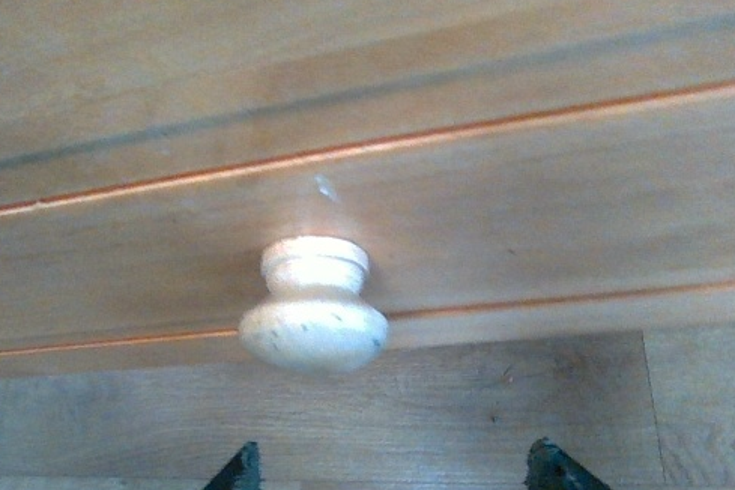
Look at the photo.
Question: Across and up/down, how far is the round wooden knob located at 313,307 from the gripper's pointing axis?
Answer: Left 0.5 inches and up 0.9 inches

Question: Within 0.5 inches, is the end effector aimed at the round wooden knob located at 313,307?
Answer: No

